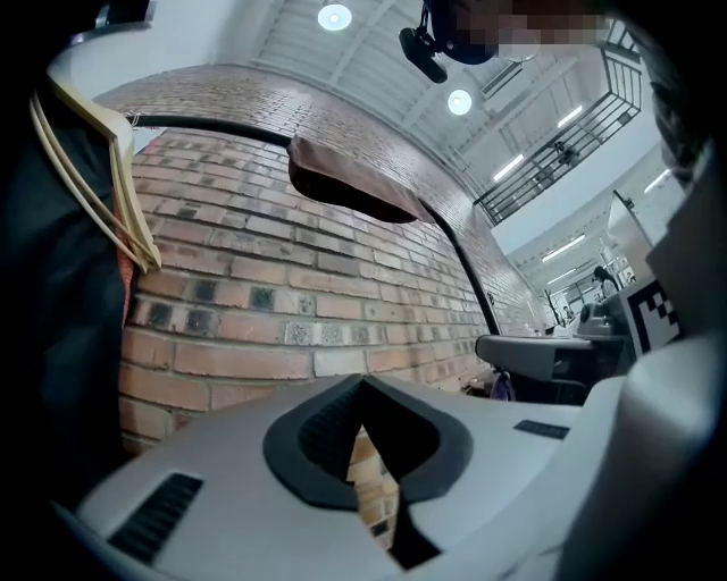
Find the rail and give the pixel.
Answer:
(206,125)

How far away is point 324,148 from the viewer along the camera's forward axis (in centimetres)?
24.5

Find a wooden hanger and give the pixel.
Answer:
(103, 170)

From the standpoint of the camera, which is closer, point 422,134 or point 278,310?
point 278,310

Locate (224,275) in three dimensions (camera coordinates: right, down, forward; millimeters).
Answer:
(-265, -25, 276)

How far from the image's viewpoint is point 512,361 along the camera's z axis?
0.103 metres

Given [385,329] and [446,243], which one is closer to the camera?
[385,329]

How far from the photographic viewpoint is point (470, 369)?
57.4 centimetres

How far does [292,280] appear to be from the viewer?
1.156ft

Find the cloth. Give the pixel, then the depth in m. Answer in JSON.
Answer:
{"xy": [347, 188], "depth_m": 0.234}

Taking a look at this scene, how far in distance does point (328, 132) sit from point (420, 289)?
1.103 m

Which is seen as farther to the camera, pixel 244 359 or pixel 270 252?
pixel 270 252

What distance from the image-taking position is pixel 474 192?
4.003 meters

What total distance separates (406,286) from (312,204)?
394 millimetres

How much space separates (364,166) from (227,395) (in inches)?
18.53

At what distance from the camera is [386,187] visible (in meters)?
0.295

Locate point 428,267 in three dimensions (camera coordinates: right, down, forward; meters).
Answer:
(0.280, -0.088, 0.695)

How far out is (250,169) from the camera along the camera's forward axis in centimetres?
40.7

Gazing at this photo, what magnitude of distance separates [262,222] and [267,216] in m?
0.028

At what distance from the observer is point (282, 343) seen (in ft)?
0.951
